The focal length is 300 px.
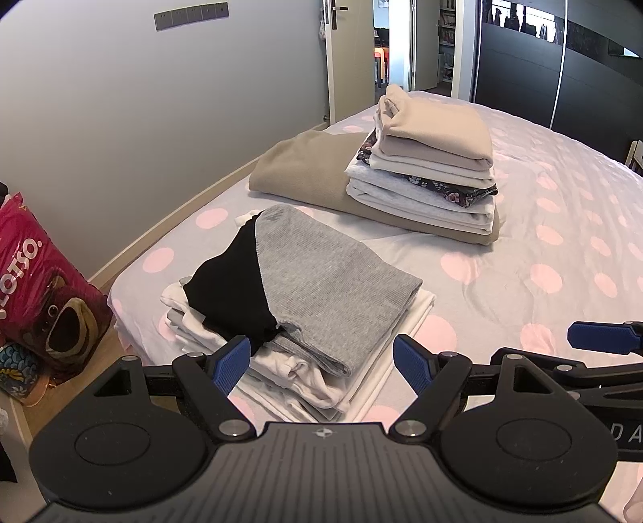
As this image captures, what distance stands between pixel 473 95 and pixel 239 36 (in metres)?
1.85

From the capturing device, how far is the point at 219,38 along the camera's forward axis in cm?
108.5

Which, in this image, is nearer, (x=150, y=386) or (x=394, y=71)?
(x=150, y=386)

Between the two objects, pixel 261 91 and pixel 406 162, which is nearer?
pixel 406 162

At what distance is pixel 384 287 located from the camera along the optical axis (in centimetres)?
34.3

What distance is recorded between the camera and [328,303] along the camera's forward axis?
32.6 cm

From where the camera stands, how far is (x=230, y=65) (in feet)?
4.00

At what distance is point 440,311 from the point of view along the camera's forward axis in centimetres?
41.8

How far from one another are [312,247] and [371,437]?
12.89 inches

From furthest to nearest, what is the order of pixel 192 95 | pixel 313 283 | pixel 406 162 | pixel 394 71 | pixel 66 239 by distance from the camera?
1. pixel 394 71
2. pixel 192 95
3. pixel 66 239
4. pixel 406 162
5. pixel 313 283

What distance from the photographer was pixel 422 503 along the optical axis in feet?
0.12

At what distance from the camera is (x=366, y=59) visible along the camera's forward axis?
2.03m

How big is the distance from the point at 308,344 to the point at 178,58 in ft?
4.58

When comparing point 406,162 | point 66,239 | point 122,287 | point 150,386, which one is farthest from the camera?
point 66,239

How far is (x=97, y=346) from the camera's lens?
90.4cm

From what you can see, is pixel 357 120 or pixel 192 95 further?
pixel 192 95

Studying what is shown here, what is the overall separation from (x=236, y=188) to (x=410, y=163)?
0.43m

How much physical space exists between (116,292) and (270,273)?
0.37 meters

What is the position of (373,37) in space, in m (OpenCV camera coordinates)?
(0.433, -1.986, 1.982)

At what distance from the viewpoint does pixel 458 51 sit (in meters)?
1.71

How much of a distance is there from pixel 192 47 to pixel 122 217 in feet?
2.80

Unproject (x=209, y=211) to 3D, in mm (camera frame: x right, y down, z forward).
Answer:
(-253, -127, 627)

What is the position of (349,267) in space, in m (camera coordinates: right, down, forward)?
(0.031, -0.002, 0.355)
